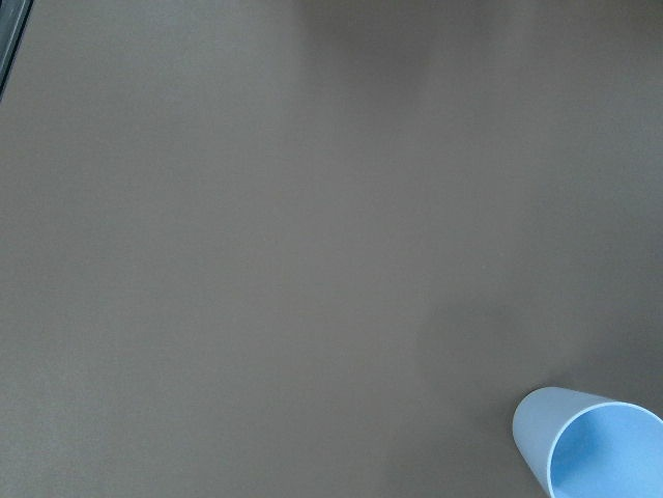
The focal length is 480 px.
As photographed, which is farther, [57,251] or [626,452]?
[57,251]

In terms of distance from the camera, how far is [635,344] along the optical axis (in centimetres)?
34.2

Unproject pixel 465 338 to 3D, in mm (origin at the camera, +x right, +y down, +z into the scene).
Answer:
(95, 62, 342)

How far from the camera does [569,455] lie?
0.326 meters

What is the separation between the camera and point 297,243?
0.347 meters

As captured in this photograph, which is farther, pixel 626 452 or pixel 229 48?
pixel 229 48

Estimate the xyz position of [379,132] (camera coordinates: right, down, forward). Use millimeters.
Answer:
(35, -87, 351)

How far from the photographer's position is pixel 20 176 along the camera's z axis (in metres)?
0.348

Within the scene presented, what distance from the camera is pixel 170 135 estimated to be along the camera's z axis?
0.351 m

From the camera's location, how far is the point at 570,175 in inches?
13.72

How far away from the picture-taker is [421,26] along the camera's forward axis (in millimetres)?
355

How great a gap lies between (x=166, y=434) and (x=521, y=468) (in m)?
0.251

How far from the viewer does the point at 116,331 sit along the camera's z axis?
1.125ft

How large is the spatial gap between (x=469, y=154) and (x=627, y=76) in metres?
0.131

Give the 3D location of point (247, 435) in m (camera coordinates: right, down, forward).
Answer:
(-0.060, 0.129, 0.339)

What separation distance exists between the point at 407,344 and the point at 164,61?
271mm

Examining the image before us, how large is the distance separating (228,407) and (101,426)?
0.091m

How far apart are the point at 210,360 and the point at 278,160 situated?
151 millimetres

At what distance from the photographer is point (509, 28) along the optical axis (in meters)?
0.355

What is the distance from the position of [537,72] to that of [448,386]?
237mm
